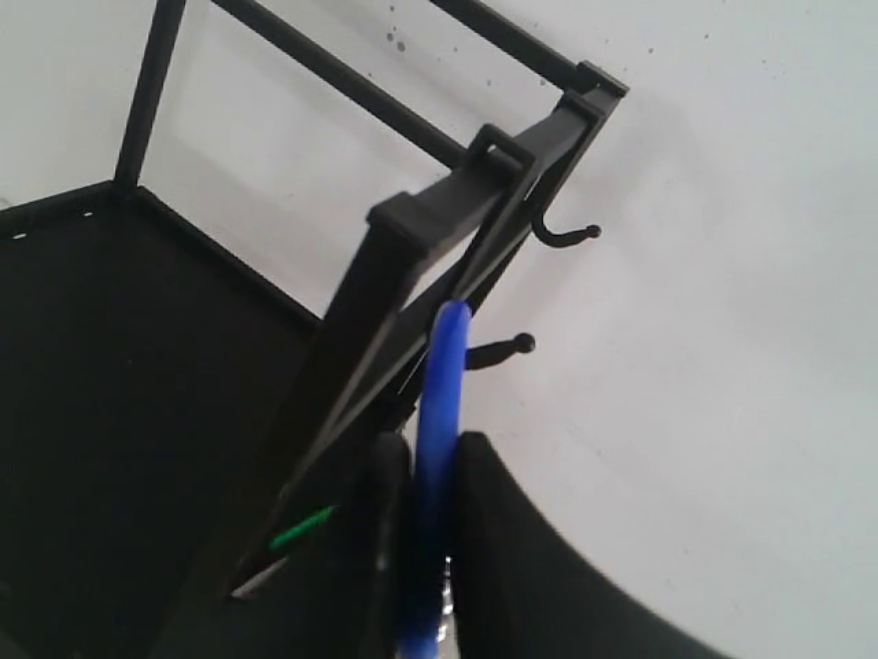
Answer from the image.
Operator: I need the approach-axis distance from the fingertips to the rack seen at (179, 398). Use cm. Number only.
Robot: 19.5
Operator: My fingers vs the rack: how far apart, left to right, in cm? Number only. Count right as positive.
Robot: -12.3
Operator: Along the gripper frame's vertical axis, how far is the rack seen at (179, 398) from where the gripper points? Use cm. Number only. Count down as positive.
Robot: 8.8
